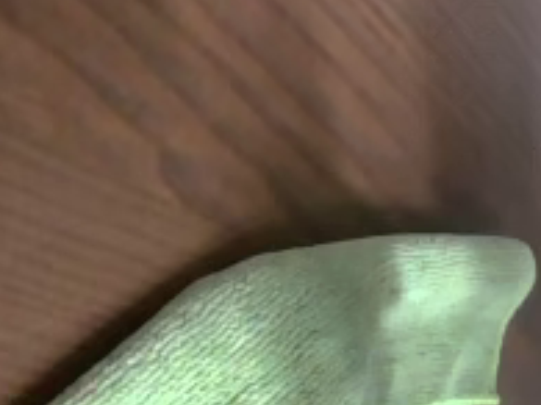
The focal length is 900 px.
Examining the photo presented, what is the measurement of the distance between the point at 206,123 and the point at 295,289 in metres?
0.053

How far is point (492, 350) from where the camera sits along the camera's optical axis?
365 mm

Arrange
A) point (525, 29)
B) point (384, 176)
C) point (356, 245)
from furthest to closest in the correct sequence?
point (525, 29) > point (384, 176) > point (356, 245)

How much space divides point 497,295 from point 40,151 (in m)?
0.210

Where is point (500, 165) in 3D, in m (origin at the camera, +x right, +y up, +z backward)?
(0.097, 0.015, -0.391)

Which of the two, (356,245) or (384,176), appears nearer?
(356,245)

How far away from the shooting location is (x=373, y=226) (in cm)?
31.7

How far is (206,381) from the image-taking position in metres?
0.223

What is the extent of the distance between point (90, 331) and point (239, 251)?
0.189ft

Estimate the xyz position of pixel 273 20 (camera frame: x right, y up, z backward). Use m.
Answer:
(0.000, 0.050, -0.262)

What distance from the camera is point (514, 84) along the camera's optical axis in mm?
392

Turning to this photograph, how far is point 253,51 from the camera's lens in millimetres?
257

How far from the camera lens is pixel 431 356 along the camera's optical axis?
32.4cm

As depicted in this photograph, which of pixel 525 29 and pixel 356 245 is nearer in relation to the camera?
pixel 356 245

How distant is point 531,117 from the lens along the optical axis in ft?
1.344

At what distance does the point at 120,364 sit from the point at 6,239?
41 millimetres

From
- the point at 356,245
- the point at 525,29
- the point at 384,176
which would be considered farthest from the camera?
the point at 525,29

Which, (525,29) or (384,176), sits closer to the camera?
(384,176)

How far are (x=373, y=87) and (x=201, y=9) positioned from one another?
8.7 centimetres

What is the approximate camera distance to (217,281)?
240 millimetres

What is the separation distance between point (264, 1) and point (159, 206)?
0.067 meters

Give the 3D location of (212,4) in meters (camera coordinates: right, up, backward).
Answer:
(-0.015, 0.051, -0.242)

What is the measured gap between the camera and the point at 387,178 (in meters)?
0.321
